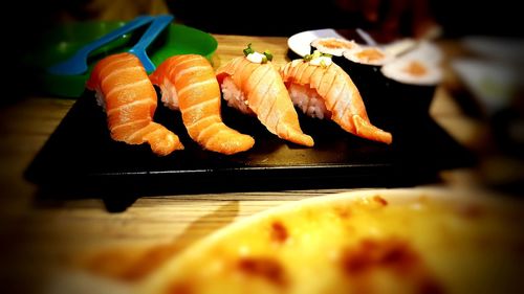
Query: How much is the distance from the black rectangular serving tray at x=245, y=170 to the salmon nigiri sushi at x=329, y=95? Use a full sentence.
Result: The distance separating the black rectangular serving tray at x=245, y=170 and the salmon nigiri sushi at x=329, y=95 is roughly 80 millimeters.
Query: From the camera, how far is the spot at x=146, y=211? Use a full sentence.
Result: The spot at x=146, y=211 has a depth from the camera of 233 millimeters.
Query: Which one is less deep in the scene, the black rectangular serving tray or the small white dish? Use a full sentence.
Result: Between the black rectangular serving tray and the small white dish, the one more in the foreground is the black rectangular serving tray.
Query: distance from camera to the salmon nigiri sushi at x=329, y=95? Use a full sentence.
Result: From the viewpoint of this photo, the salmon nigiri sushi at x=329, y=95 is 288 millimeters away.
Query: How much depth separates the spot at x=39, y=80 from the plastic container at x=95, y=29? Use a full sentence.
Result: The plastic container at x=95, y=29 is farther from the camera than the spot at x=39, y=80 by 81 millimeters.
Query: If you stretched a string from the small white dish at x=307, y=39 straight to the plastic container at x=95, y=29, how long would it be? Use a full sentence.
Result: Between the small white dish at x=307, y=39 and the plastic container at x=95, y=29, the distance is 178 millimeters.
